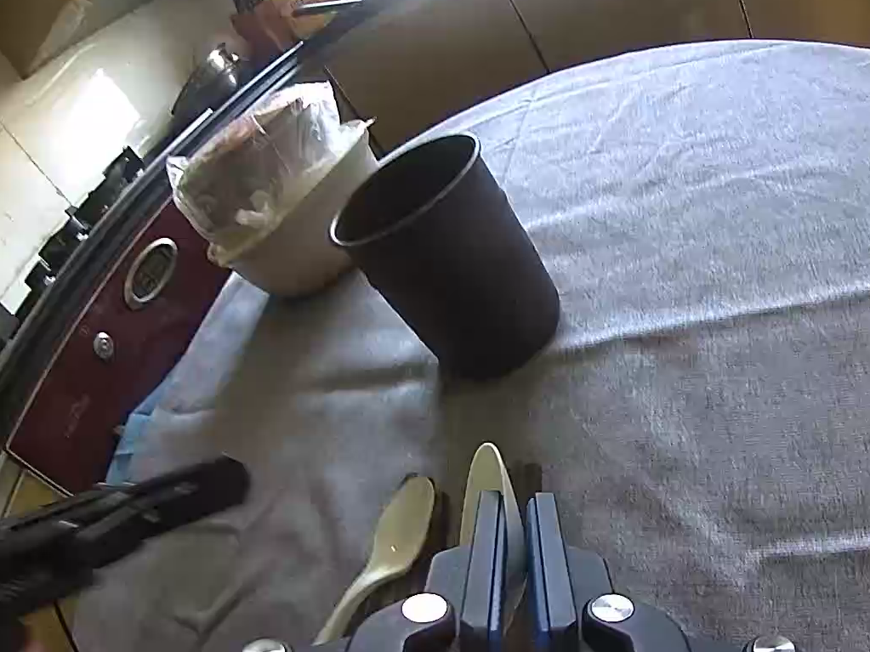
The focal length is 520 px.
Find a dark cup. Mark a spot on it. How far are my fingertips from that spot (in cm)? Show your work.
Where the fingertips would meet: at (514, 512), depth ≈ 12.9 cm
Dark cup: at (432, 231), depth ≈ 20.5 cm
Forward = object depth - fingertip depth = 20.5 - 12.9 = 7.6 cm
Right of the fingertips ≈ -3.3 cm
Down from the fingertips ≈ -9.2 cm
Distance = √(forward² + right² + down²) = √(7.6² + (-3.3)² + (-9.2)²) = 12.4 cm
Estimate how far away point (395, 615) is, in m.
0.08
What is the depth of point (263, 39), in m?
1.22
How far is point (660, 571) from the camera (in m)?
0.17
